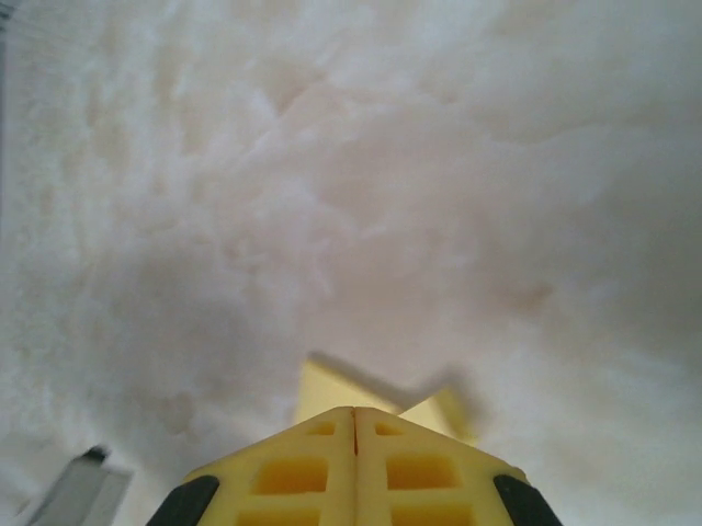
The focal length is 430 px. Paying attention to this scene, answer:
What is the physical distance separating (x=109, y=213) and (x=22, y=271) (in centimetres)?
26.5

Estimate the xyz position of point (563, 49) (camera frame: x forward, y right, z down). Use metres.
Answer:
(0.123, 0.061, -0.063)

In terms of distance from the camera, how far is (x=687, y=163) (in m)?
0.104

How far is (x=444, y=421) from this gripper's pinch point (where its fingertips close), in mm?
58

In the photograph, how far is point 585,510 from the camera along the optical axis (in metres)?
0.116

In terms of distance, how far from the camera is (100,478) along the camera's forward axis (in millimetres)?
159

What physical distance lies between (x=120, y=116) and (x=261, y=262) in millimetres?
213

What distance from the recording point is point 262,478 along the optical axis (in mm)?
68

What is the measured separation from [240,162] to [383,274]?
109 millimetres

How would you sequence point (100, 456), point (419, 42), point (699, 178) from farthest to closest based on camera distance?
point (100, 456), point (419, 42), point (699, 178)

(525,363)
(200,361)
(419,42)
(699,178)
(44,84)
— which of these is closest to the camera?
(699,178)

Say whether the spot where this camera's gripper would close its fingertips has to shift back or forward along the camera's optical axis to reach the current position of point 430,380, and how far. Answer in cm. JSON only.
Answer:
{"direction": "forward", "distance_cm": 5.5}

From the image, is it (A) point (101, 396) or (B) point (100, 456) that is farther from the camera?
(A) point (101, 396)

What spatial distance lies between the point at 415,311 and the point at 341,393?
0.160 ft

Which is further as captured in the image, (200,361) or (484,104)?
(200,361)

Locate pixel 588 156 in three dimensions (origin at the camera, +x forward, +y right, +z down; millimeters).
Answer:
(118, 66, -31)

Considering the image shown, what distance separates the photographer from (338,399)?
0.575 ft

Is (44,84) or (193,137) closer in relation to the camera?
(193,137)

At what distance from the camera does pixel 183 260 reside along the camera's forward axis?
26.0 centimetres

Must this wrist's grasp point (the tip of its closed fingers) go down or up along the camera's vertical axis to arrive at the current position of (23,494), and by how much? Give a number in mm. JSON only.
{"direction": "down", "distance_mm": 39}

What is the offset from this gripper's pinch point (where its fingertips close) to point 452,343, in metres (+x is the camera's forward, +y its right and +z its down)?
(0.050, 0.033, -0.010)

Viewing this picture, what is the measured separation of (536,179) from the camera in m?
0.127

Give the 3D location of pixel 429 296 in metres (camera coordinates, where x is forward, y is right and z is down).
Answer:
(0.150, 0.027, 0.010)

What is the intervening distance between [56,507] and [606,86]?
212 mm

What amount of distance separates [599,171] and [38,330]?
0.533 meters

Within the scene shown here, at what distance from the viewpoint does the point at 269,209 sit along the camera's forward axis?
0.208 metres

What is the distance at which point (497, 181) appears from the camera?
13.5cm
